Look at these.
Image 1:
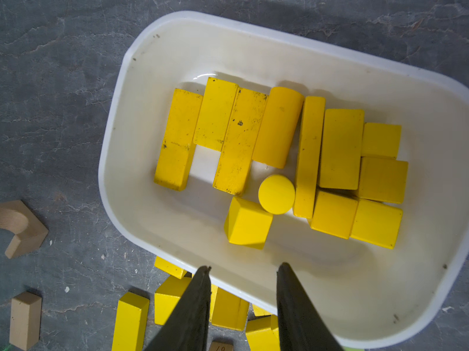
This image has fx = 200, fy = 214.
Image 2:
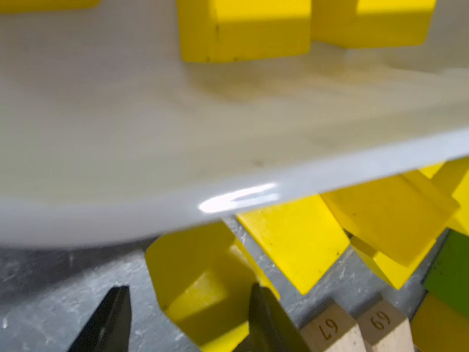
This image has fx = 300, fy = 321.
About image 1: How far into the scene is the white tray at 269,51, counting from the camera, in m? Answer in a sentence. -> The camera is separated from the white tray at 269,51 by 0.137 m.
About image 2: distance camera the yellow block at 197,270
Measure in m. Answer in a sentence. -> By my estimate, the yellow block at 197,270 is 0.088 m from the camera.
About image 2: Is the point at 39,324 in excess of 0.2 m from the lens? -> no
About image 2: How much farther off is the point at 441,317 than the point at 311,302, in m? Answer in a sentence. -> The camera's distance to the point at 441,317 is greater than its distance to the point at 311,302 by 0.036 m.
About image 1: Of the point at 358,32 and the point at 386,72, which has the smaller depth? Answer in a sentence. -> For the point at 358,32 versus the point at 386,72, closer to the camera is the point at 386,72.
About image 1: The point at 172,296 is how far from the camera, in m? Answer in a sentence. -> Along the camera's viewing axis, the point at 172,296 is 0.195 m out.
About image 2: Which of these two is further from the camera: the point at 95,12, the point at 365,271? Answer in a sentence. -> Seen from the camera, of the point at 95,12 and the point at 365,271 the further one is the point at 365,271.
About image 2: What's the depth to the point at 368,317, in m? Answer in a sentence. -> Relative to the camera, the point at 368,317 sits at a depth of 0.183 m.
